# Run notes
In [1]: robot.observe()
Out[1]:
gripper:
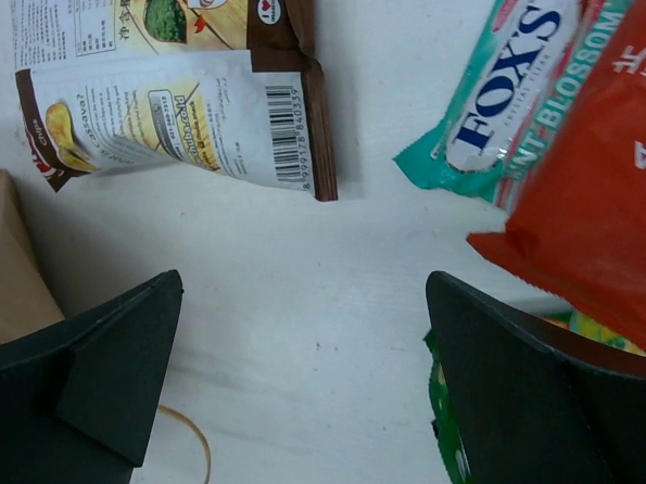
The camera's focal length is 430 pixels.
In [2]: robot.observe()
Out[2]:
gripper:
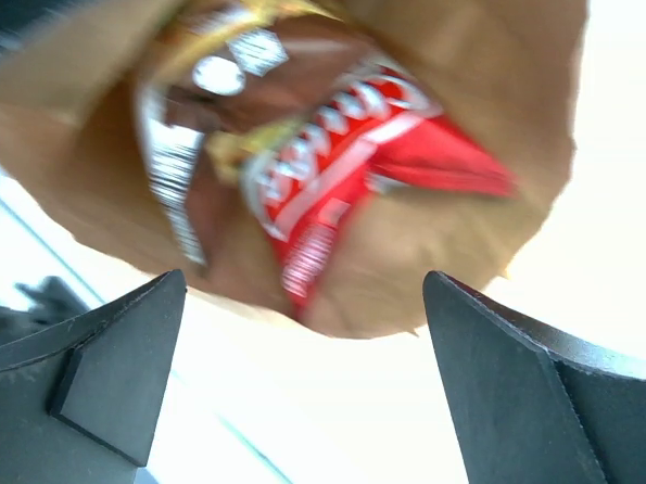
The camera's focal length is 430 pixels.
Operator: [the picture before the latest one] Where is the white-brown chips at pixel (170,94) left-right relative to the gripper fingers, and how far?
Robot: left: 8.2 centimeters
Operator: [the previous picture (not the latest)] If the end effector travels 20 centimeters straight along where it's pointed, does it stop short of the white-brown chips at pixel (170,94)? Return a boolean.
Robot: false
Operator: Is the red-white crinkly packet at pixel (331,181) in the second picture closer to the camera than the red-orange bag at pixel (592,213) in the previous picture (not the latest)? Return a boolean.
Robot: false
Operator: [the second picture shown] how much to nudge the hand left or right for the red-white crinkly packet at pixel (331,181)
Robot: right: 1.5 centimeters
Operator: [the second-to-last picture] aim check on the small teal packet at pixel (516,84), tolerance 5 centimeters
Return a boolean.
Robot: false
